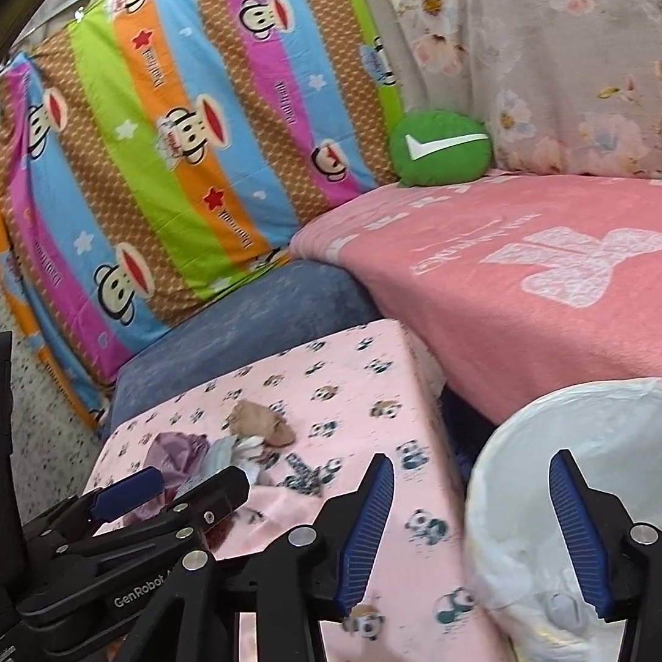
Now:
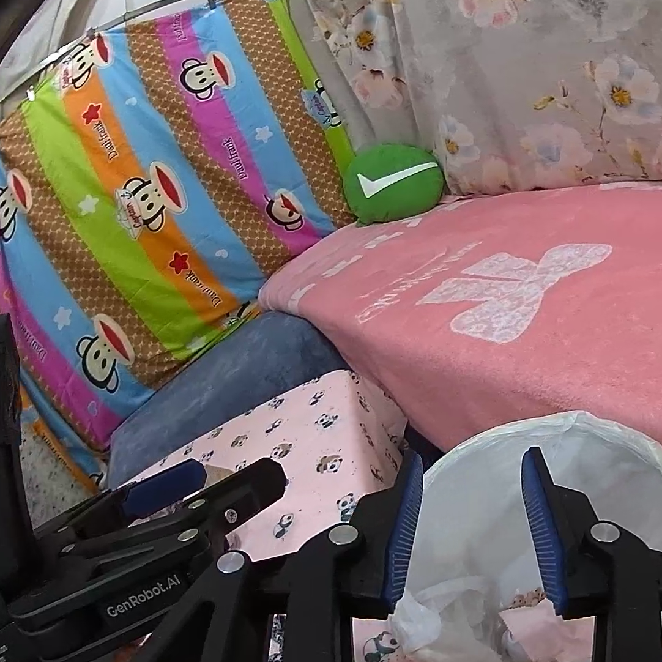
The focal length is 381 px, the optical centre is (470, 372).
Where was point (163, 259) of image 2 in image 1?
[198, 193]
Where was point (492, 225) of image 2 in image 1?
[547, 201]
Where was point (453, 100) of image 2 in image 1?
[515, 76]
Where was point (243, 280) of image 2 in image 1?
[277, 225]
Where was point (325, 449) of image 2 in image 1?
[380, 394]
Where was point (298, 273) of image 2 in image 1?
[337, 224]
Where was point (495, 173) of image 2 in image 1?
[547, 153]
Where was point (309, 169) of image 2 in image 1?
[358, 124]
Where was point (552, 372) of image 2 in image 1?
[632, 339]
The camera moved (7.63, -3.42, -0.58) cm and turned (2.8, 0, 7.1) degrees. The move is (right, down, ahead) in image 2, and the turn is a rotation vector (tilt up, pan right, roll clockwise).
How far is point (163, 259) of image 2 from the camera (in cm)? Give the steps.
Match in image 1: (198, 193)
Lens distortion: too large to triangulate
Depth by eye ≈ 77.7 cm
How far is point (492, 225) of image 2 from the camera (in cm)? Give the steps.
Match in image 1: (547, 201)
Lens distortion: too large to triangulate
Depth by eye ≈ 78.1 cm
